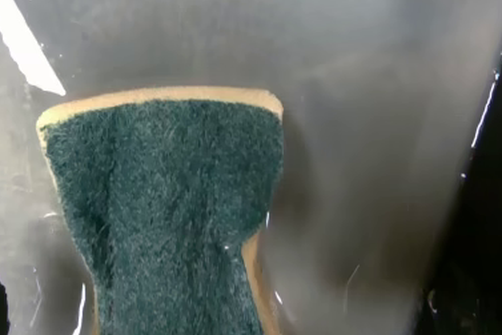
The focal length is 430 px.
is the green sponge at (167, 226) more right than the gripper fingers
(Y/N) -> N
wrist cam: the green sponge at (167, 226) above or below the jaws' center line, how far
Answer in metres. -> Up 0.015m
